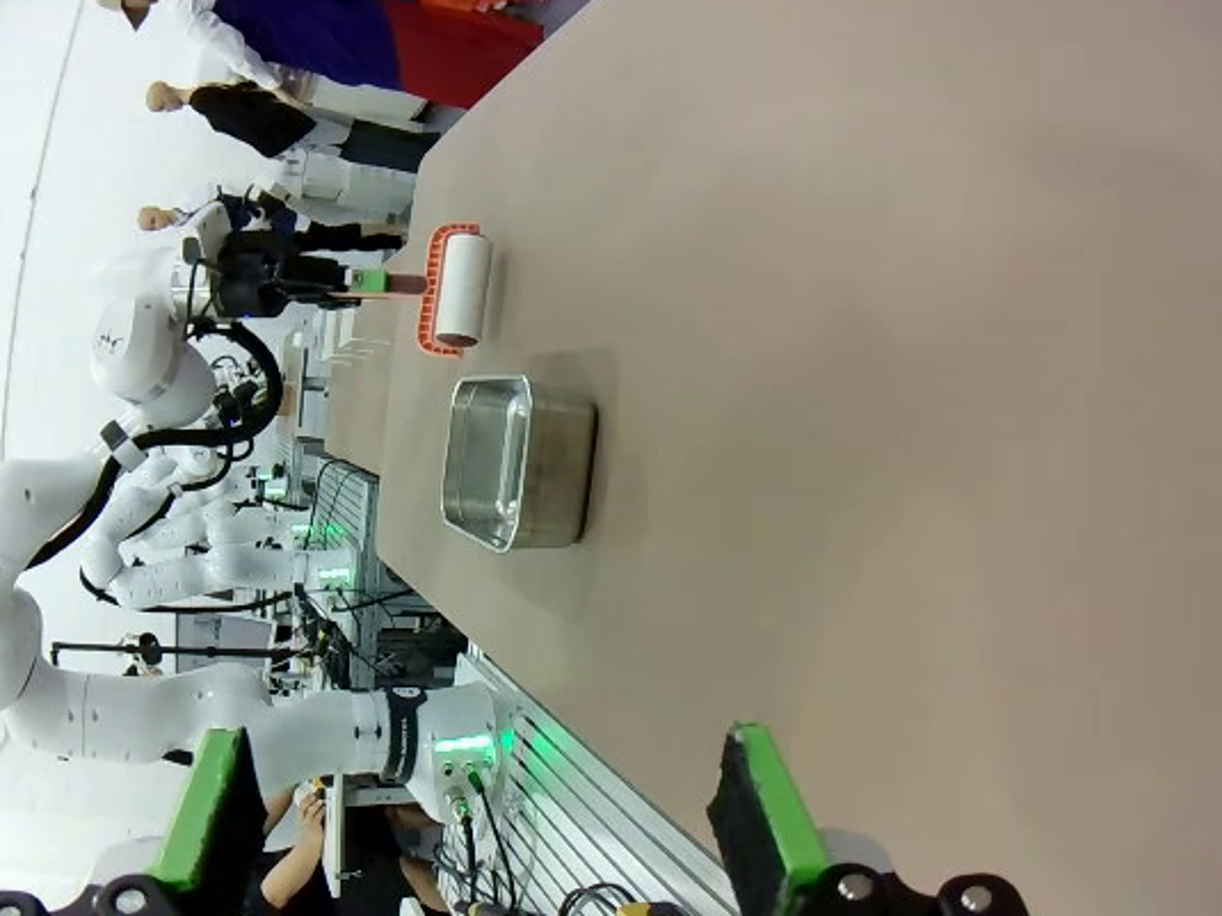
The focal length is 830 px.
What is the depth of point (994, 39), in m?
0.256
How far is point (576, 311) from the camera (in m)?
0.621
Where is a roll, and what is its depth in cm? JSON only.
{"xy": [469, 250], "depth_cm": 75.6}
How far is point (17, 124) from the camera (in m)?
3.321
